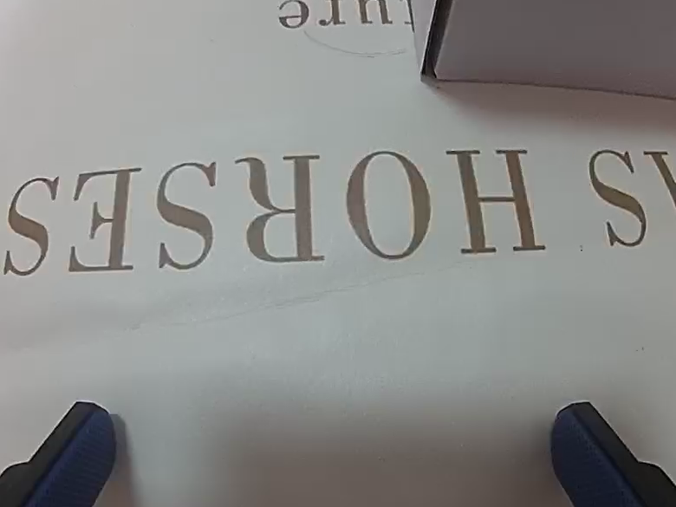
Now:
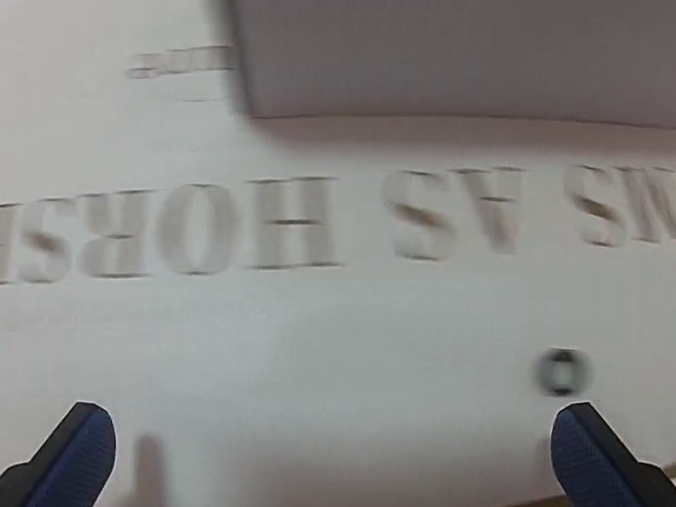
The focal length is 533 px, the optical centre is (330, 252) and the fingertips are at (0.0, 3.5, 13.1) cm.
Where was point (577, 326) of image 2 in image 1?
out of view
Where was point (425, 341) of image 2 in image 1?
[629, 331]
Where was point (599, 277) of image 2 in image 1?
out of view
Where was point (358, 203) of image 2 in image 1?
[552, 181]
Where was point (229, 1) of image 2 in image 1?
out of view
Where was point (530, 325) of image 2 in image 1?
out of view
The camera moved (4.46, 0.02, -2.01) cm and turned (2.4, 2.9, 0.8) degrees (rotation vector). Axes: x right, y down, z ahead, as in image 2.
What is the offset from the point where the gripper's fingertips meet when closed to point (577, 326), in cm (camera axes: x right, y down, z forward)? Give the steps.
Match in image 1: out of view, so can't triangulate
Depth ≈ 14.4 cm
Right of the camera ≈ 7.3 cm
Down from the camera ≈ 2.2 cm
Offset = (right, down, depth) − fingertips = (7.3, 2.2, 14.4) − (0.0, 3.5, 13.1) = (7.3, -1.3, 1.3) cm
Between the fingers? no
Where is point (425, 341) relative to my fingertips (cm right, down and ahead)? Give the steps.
Match in image 1: (629, 331)
Lens distortion: too large to triangulate
Depth ≈ 14.2 cm
Right of the camera = (x − centre x) × depth / focal length = (425 − 330) × 14.2 / 533 = 2.5 cm
Down from the camera = (y − centre y) × depth / focal length = (341 − 252) × 14.2 / 533 = 2.4 cm
Offset = (right, down, depth) − fingertips = (2.5, 2.4, 14.2) − (0.0, 3.5, 13.1) = (2.5, -1.1, 1.1) cm
Between the fingers? maybe
